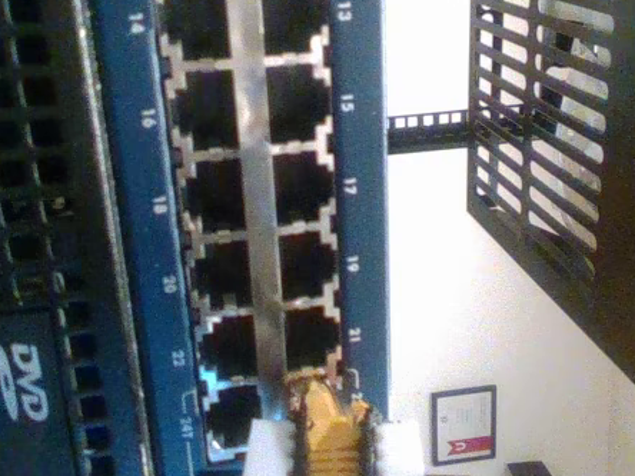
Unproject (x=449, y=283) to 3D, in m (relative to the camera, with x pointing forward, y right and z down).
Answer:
(3.027, 0.462, 0.160)

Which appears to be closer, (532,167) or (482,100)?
(532,167)

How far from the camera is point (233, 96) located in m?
0.138

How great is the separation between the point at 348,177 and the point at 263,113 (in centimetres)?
1.8

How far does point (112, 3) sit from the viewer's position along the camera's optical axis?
12.8 centimetres

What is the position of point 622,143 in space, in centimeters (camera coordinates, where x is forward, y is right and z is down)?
(37.2, 13.1, -4.0)

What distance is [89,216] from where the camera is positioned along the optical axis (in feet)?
0.423

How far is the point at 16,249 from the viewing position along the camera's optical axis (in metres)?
0.130

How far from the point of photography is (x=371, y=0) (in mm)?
135

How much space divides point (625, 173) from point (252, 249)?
0.882ft

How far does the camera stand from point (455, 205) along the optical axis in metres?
2.902

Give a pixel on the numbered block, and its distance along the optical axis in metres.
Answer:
(255, 199), 0.143 metres

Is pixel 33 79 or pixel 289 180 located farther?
pixel 289 180

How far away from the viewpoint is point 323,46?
137mm

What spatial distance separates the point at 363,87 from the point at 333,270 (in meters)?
0.032

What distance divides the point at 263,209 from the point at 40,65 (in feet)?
0.136

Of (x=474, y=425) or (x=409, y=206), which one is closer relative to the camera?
(x=409, y=206)

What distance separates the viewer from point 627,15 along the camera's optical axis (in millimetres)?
359
